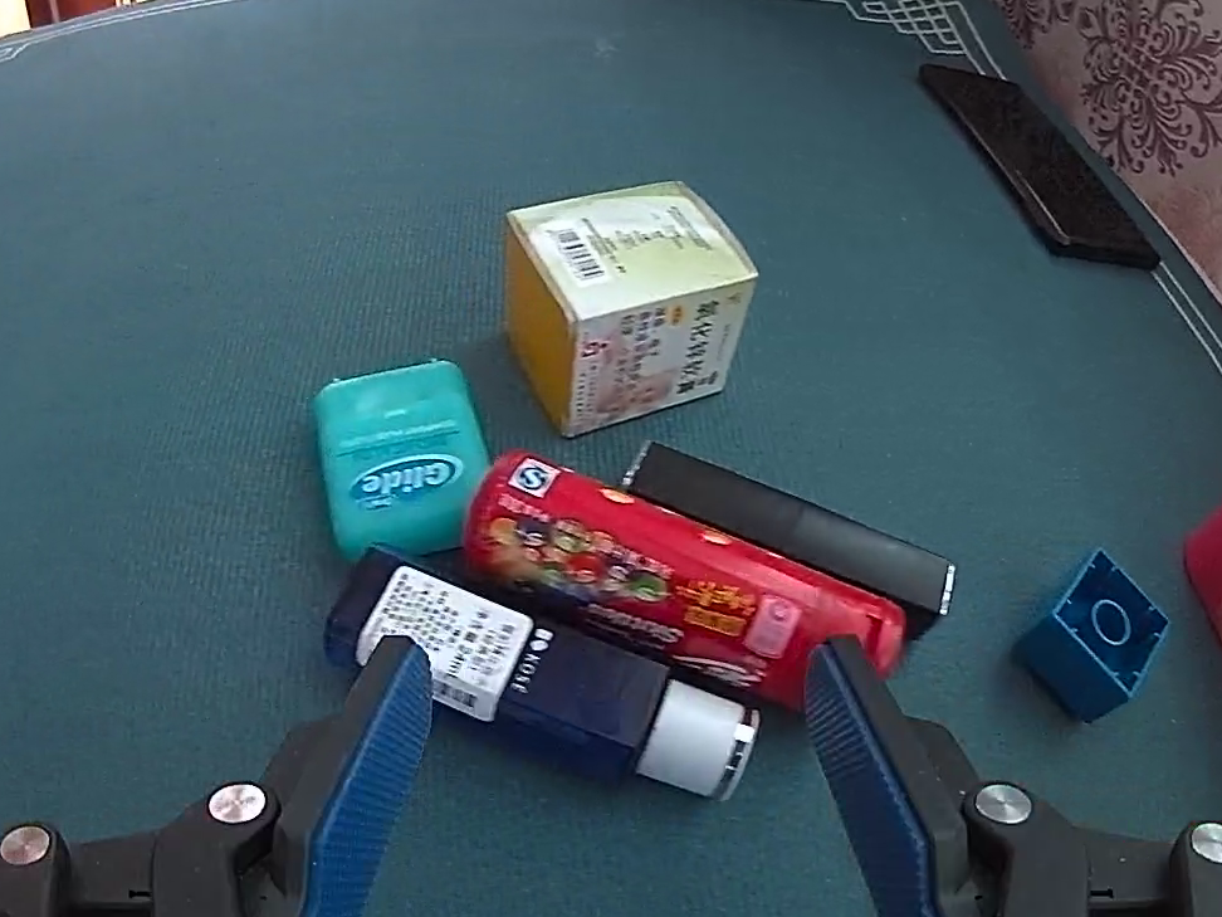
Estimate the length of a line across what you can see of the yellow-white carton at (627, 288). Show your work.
Actual size ≈ 6.0 cm
Opposite edges: (607, 193), (655, 412)
Apparent size = sqrt((655 - 607)^2 + (412 - 193)^2) = 224 px
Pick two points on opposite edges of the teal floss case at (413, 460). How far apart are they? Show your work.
Actual size ≈ 4.0 cm
Opposite edges: (322, 480), (487, 445)
Apparent size = sqrt((487 - 322)^2 + (480 - 445)^2) = 169 px
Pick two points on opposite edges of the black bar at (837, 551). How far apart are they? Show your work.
Actual size ≈ 8.1 cm
Opposite edges: (642, 450), (943, 607)
Apparent size = sqrt((943 - 642)^2 + (607 - 450)^2) = 339 px
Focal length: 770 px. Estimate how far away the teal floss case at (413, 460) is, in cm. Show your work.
Depth = focal length * actual size / apparent size = 770 * 4.0 / 169 = 18.2 cm
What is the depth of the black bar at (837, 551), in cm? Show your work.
Depth = focal length * actual size / apparent size = 770 * 8.1 / 339 = 18.4 cm
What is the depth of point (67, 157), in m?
0.266
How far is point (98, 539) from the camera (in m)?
0.169
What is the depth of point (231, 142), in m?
0.276
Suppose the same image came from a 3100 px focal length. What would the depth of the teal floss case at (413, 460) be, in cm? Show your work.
Depth = focal length * actual size / apparent size = 3100 * 4.0 / 169 = 73.4 cm
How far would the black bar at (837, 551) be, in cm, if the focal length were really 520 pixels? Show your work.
Depth = focal length * actual size / apparent size = 520 * 8.1 / 339 = 12.4 cm
